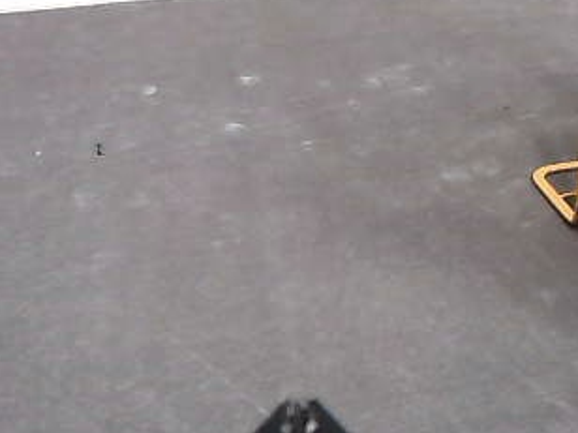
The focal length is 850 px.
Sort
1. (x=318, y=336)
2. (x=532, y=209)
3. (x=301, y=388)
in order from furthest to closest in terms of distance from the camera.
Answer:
(x=532, y=209) > (x=318, y=336) > (x=301, y=388)

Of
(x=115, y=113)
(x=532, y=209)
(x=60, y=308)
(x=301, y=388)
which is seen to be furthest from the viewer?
(x=115, y=113)

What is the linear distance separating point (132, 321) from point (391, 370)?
0.105m

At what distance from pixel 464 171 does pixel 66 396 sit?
22.6 cm

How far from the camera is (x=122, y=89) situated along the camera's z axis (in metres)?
0.542

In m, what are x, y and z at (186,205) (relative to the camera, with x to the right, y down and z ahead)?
(-0.050, -0.005, 0.413)

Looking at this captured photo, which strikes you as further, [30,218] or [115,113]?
[115,113]

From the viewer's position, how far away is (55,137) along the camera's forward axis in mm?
486

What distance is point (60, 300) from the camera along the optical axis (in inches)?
13.80

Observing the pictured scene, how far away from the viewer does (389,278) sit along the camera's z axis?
352 millimetres

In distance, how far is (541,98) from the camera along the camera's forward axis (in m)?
0.498

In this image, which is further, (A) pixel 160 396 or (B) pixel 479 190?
(B) pixel 479 190

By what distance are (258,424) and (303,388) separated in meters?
0.022

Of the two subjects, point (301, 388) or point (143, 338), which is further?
point (143, 338)

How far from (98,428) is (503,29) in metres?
0.431

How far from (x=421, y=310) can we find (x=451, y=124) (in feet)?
0.560

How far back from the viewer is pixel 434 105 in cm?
49.6

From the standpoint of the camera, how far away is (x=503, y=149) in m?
0.447

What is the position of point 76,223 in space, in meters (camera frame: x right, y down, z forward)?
(-0.100, 0.004, 0.402)

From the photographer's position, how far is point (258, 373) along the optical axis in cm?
30.6

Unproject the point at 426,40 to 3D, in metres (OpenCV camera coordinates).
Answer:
(0.094, -0.120, 0.587)

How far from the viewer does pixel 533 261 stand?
0.358 m

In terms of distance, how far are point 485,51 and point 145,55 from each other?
22.9 centimetres
